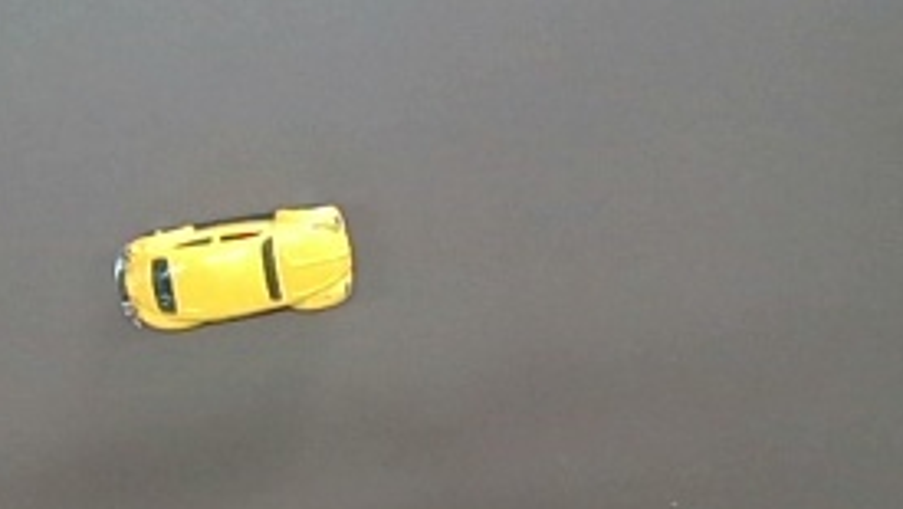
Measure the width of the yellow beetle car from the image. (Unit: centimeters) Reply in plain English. Edge to edge, the yellow beetle car spans 4.4 cm.
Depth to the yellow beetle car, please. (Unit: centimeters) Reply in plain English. The range from the camera to the yellow beetle car is 57.8 cm.
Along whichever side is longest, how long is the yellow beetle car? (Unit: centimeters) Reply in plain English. The estimate for the length of the yellow beetle car is 10.8 cm.
